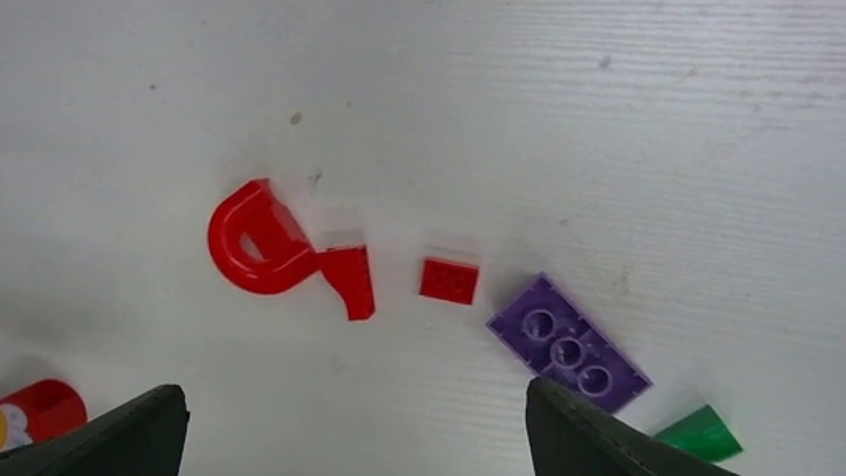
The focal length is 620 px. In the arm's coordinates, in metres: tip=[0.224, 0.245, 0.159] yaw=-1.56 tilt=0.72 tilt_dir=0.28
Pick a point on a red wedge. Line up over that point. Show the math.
Red wedge: at (350, 280)
Spot straight below the gripper: (434, 303)
Error right in the image ~ -0.035 m
Error up in the image ~ 0.011 m
Image right, in the arm's axes = (cos(yaw), sin(yaw)) = (cos(-1.56), sin(-1.56)) = (0.011, -1.000)
Image up, in the arm's axes = (-sin(yaw), cos(yaw)) = (1.000, 0.011)
Move = error right * image right + error up * image up = -0.035 * (0.011, -1.000) + 0.011 * (1.000, 0.011) = (0.011, 0.035) m
Target = tip + move = (0.224, 0.245) + (0.011, 0.035) = (0.235, 0.280) m
Distance to move = sqrt(0.011**2 + 0.035**2) = 0.037 m
Lined up before moving (within 0.02 m)? 0.037 >= 0.02, so no
